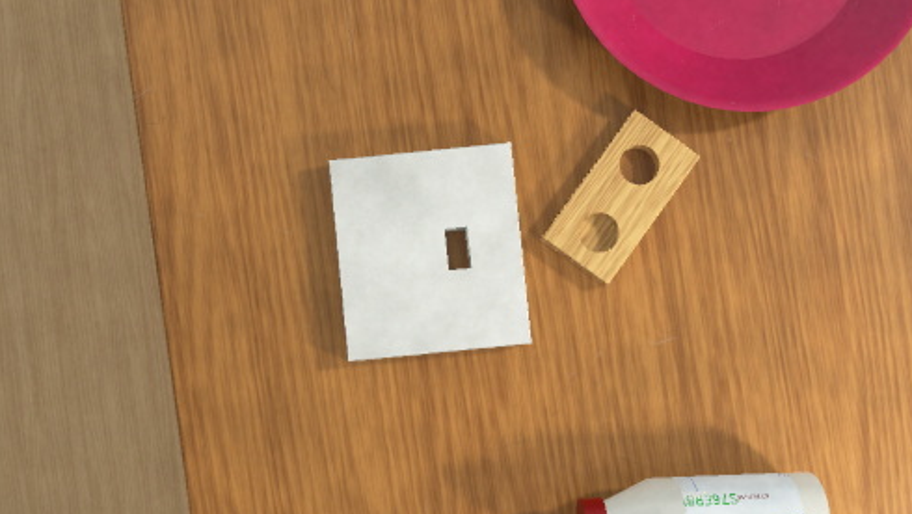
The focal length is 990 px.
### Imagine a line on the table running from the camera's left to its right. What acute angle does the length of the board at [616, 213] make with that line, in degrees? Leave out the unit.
54

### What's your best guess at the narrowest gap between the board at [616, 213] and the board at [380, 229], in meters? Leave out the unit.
0.014

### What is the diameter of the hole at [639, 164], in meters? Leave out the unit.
0.025

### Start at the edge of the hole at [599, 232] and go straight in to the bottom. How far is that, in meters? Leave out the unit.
0.008

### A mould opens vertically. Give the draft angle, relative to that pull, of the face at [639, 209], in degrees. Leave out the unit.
90

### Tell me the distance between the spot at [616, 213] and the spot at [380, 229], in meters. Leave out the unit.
0.148

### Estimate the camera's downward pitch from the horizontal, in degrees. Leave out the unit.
82

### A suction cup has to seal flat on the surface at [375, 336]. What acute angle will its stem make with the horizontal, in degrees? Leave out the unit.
90

